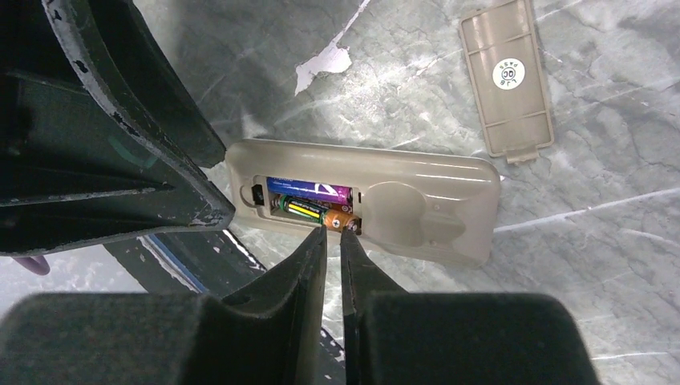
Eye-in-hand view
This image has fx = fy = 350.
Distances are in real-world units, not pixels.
Operator: how far apart the point at [537, 57] and the point at [594, 36]
Robot: 1.8 cm
Operator: Pick the farther one: the point at [74, 89] or the point at [557, 30].
Options: the point at [74, 89] | the point at [557, 30]
Robot: the point at [557, 30]
Operator: How far from the camera would you say the point at [537, 57] is?
Options: 8.1 cm | 5.3 cm | 12.5 cm
Robot: 12.5 cm
Operator: Which is closer to where the photo was taken from, the point at [594, 36] or the point at [447, 122]?
Options: the point at [447, 122] | the point at [594, 36]
Robot: the point at [594, 36]
Operator: Guess how far the point at [573, 237] is from the lens.
Options: 31.6 cm | 14.6 cm
Robot: 14.6 cm
Operator: Less than 7 cm between the lens and the point at [143, 74]?
Options: No | Yes
Robot: No
